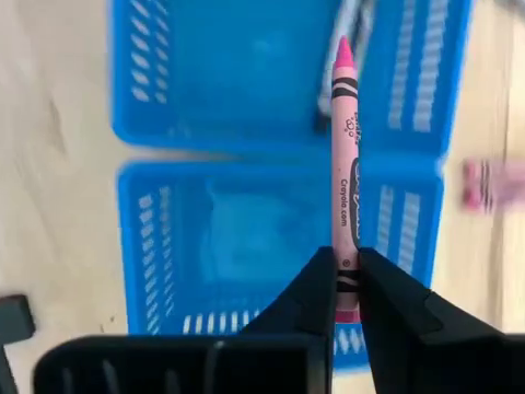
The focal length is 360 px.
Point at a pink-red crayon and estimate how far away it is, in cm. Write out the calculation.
Pixel: (343, 102)
Edges: (346, 38), (346, 322)
Size in pixels = 322 - 38 = 284 px
Physical size ≈ 9.0 cm
Distance = focal length · physical size / size in pixels = 360 · 9.0 / 284 = 11.4 cm
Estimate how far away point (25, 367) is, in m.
0.20
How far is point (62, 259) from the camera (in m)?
0.20
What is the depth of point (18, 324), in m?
0.19
